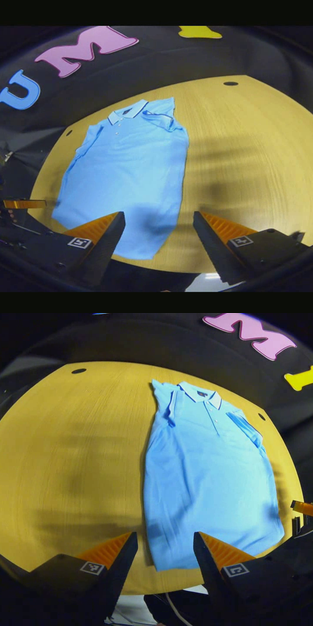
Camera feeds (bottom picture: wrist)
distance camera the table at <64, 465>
Roughly 175 millimeters from the viewpoint.

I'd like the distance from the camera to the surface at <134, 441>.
224 millimeters, roughly.

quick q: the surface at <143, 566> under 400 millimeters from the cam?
yes

